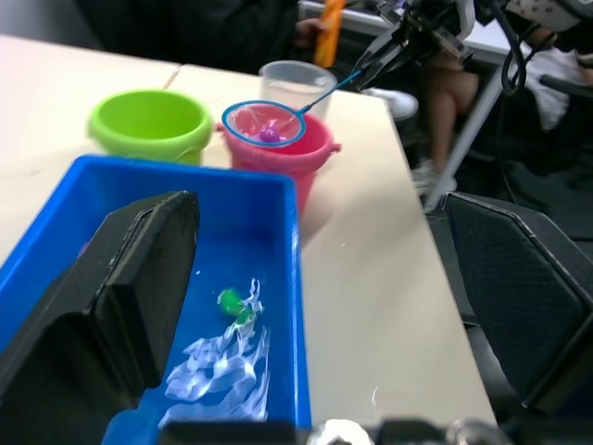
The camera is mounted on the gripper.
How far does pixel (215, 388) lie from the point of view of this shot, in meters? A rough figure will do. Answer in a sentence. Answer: From the viewpoint of this photo, pixel (215, 388) is 0.23 meters away.
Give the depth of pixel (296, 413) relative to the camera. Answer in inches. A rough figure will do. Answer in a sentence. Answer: In this image, the depth of pixel (296, 413) is roughly 7 inches.
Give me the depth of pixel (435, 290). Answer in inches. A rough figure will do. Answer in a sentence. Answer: The depth of pixel (435, 290) is 14 inches.
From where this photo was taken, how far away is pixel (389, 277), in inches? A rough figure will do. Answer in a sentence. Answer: Pixel (389, 277) lies at roughly 14 inches from the camera.
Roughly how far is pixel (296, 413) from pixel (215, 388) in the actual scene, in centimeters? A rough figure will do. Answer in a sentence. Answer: A straight line from pixel (296, 413) to pixel (215, 388) would be 8 centimeters long.
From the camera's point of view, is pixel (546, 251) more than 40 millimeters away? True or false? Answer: True
